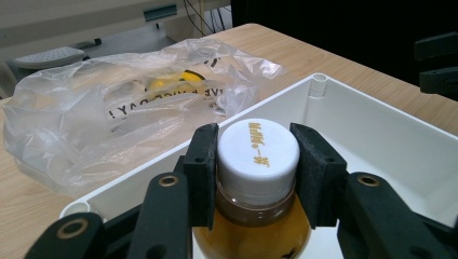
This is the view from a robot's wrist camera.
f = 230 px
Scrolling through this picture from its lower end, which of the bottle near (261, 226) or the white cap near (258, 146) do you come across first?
The bottle

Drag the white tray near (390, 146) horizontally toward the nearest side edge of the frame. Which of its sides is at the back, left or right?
Left

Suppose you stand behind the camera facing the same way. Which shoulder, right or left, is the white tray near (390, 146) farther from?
Left

